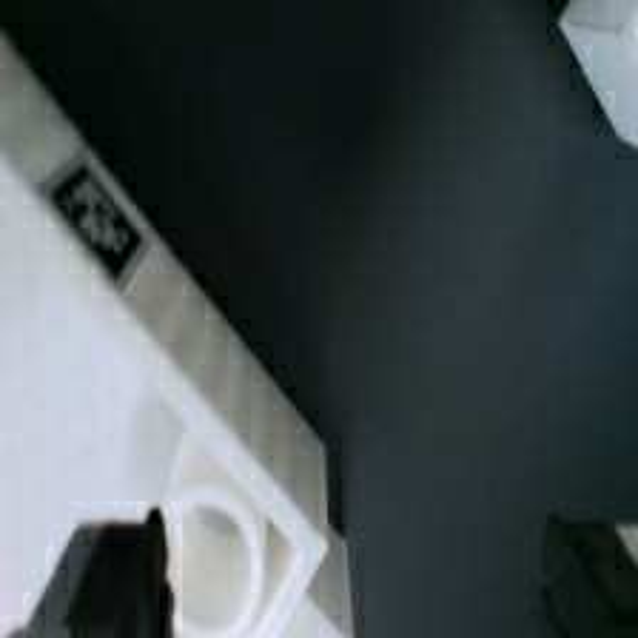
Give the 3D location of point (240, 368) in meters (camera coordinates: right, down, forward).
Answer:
(-0.026, 0.010, 0.142)

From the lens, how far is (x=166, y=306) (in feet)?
0.415

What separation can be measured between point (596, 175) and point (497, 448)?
61 mm

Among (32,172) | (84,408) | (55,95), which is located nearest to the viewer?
(32,172)

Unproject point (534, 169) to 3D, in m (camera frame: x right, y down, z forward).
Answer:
(0.067, -0.026, 0.144)

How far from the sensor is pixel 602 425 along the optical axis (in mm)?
164

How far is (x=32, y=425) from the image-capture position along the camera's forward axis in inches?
6.11

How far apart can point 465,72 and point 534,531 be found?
4.02 inches

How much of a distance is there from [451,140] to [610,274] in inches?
2.46

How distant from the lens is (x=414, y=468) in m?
0.165

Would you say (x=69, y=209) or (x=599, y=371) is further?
(x=599, y=371)

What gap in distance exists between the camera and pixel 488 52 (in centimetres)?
13.6

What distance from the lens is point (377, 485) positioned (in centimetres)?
16.6

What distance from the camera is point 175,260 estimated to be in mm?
142

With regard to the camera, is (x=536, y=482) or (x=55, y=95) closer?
(x=55, y=95)

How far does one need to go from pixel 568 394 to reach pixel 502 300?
3.4cm

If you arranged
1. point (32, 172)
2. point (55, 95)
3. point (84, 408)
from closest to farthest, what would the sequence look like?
1. point (32, 172)
2. point (55, 95)
3. point (84, 408)

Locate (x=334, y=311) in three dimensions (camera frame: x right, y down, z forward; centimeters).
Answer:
(0.4, 0.0, 15.0)

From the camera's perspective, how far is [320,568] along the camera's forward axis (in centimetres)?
15.3

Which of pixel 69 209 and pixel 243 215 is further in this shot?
pixel 243 215

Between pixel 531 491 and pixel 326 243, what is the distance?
9.5 cm

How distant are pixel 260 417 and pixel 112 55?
7.3 centimetres

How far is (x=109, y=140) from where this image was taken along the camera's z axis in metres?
0.135
